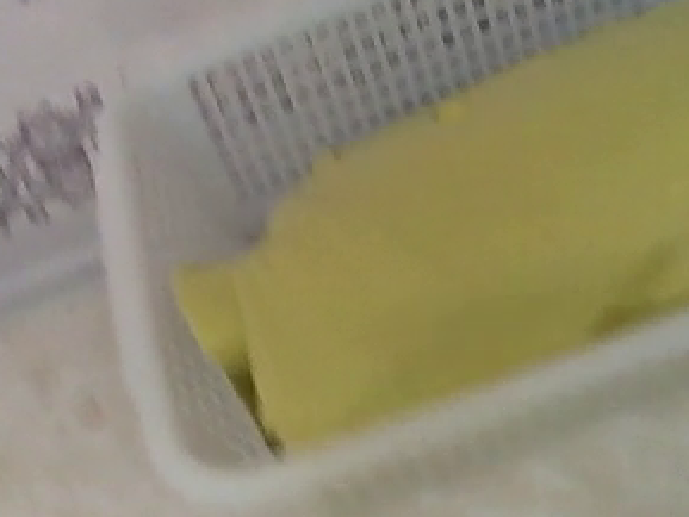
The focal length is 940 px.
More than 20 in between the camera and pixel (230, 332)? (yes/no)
No.

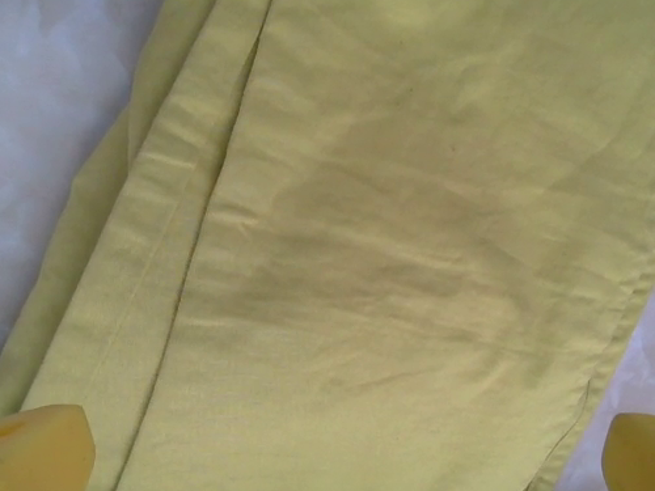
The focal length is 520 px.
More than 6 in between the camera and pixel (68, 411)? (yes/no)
No.

